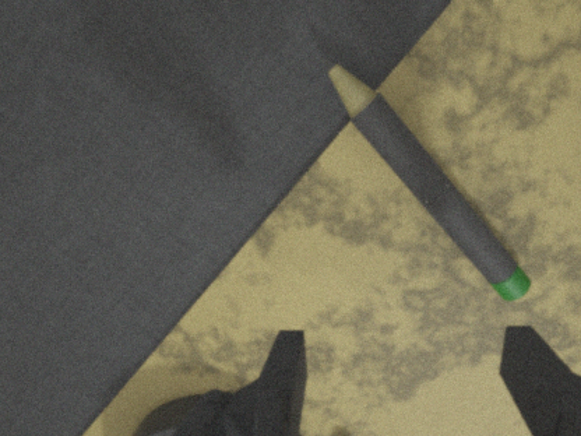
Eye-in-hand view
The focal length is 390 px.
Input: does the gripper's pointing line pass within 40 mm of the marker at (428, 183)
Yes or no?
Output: No.
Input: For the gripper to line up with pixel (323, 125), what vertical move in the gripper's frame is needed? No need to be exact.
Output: Up 72 mm.
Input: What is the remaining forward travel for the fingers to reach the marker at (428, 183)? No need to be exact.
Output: 44 mm.
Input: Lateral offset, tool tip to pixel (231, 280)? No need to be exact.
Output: Left 79 mm.
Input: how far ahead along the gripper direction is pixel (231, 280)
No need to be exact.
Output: 60 mm.
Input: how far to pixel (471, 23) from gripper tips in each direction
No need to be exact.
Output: Right 27 mm; up 110 mm; forward 59 mm.
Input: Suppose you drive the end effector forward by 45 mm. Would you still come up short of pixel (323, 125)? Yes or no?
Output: Yes.
